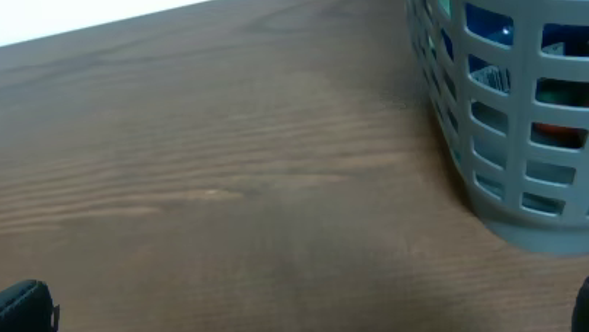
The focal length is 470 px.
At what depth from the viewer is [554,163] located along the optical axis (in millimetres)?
197

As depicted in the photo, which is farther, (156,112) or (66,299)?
(156,112)

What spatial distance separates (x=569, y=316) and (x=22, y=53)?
627mm

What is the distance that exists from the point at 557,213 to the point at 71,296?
276 mm

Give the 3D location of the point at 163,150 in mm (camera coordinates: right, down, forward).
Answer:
(-107, -13, 381)

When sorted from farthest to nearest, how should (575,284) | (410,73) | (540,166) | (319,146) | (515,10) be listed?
(410,73)
(319,146)
(575,284)
(540,166)
(515,10)

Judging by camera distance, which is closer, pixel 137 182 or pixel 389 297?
pixel 389 297

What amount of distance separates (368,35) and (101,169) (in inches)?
10.74

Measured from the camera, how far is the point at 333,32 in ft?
1.54

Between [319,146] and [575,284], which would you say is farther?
[319,146]

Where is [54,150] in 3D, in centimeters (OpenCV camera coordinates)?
(-21.3, -1.4, 41.0)

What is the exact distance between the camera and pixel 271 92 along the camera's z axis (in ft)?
1.36

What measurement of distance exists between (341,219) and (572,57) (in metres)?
0.17

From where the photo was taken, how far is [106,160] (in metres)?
0.39

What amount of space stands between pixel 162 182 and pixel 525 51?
267 millimetres

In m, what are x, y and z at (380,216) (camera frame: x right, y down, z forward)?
(0.052, 0.031, 0.296)

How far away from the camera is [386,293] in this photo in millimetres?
258

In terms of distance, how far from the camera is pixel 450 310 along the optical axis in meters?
0.25

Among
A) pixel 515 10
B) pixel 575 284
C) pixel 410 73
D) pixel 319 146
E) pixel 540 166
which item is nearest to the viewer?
pixel 515 10

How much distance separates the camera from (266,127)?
0.38 metres

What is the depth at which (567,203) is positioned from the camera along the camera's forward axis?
0.21 m

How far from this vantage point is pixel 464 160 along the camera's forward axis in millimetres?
244

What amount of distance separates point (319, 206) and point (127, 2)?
0.43 metres
